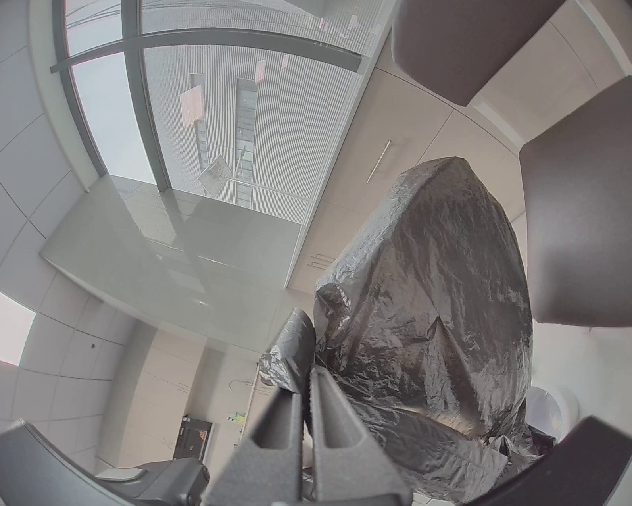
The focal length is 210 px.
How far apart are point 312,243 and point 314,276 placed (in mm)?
312

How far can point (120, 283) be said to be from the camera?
95.1 centimetres

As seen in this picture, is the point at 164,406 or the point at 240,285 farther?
the point at 164,406

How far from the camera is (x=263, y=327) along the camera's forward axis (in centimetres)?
115.8

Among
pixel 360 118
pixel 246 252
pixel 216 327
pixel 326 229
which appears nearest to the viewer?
pixel 360 118

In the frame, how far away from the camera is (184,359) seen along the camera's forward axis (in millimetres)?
1946

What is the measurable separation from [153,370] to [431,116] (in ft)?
10.042

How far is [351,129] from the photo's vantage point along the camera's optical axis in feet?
1.654

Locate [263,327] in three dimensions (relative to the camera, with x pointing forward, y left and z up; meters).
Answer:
(1.158, 0.313, -0.443)

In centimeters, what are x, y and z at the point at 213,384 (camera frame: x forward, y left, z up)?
(211.6, 128.4, -166.4)

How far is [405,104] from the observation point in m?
0.421

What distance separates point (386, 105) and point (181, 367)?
9.257 feet

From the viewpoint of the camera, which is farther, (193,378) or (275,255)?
(193,378)

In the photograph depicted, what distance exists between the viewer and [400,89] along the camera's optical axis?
39.3cm

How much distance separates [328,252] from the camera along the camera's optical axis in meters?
0.972

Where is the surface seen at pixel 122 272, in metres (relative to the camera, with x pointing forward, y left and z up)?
(0.988, 1.237, -0.118)

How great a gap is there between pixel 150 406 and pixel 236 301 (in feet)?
6.579

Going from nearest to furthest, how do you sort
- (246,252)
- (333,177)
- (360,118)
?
(360,118), (333,177), (246,252)

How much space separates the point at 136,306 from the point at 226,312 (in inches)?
22.33

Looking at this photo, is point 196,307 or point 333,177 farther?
point 196,307

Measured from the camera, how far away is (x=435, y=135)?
0.467 metres

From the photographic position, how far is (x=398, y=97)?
0.411m

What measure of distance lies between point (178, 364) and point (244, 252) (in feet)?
5.837
